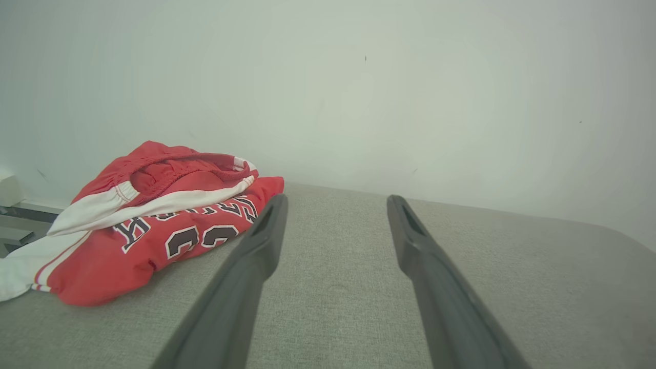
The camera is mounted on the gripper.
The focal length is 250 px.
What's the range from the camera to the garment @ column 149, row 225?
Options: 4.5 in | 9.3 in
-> 9.3 in
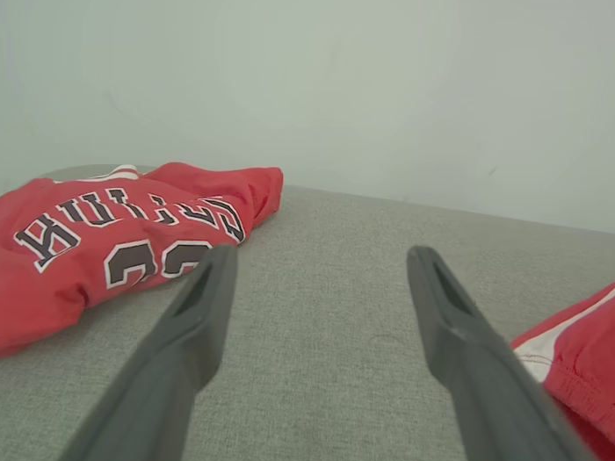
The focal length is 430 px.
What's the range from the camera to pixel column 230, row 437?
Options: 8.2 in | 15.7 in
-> 8.2 in
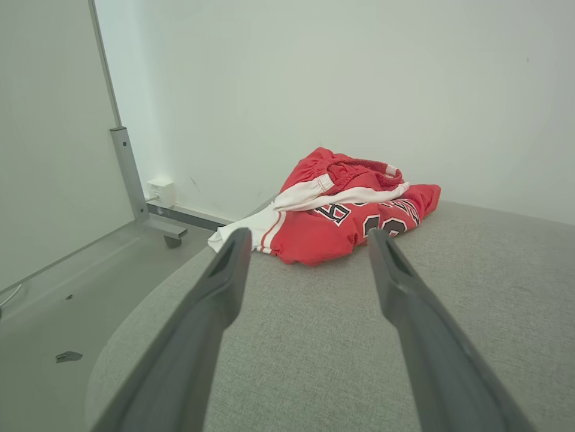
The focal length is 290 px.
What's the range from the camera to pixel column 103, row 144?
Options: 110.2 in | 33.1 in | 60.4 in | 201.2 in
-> 33.1 in
